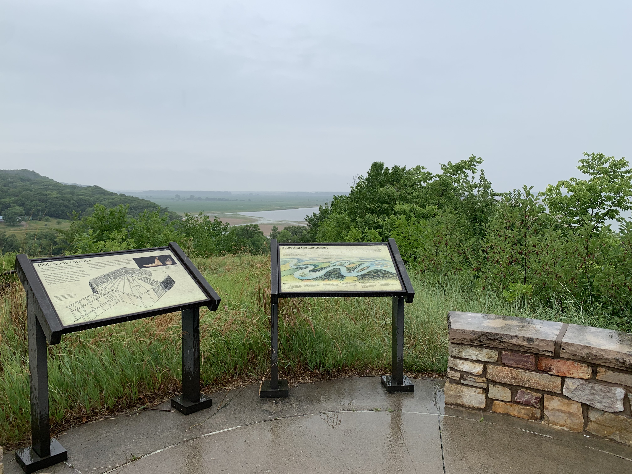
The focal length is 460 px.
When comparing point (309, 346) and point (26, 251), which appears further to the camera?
point (26, 251)

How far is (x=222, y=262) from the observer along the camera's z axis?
980 centimetres

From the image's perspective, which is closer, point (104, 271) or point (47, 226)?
point (104, 271)

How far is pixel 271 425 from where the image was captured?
11.2ft

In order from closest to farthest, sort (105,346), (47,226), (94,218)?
(105,346) < (47,226) < (94,218)

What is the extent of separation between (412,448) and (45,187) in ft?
96.8

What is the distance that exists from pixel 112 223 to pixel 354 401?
28.8 ft

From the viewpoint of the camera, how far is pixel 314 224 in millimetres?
31031

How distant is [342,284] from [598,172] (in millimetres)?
21307

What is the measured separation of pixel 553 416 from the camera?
3441 mm

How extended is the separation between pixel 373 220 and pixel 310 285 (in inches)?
542

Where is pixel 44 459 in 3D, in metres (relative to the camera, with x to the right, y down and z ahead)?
(-1.73, 1.41, 2.90)

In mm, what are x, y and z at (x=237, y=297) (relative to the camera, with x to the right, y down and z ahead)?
(-901, 693, 5215)

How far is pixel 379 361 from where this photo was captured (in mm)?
4523

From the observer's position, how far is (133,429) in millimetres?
3369

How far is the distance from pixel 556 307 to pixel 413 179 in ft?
49.6

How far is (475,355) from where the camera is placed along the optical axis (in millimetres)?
3619

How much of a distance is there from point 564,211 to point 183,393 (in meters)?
20.4

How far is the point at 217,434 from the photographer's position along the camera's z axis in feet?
10.8

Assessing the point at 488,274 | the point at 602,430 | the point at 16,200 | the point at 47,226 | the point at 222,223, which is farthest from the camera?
the point at 222,223

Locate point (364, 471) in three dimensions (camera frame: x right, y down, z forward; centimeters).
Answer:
(30, 146, 284)

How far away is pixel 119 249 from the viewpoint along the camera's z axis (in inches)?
326
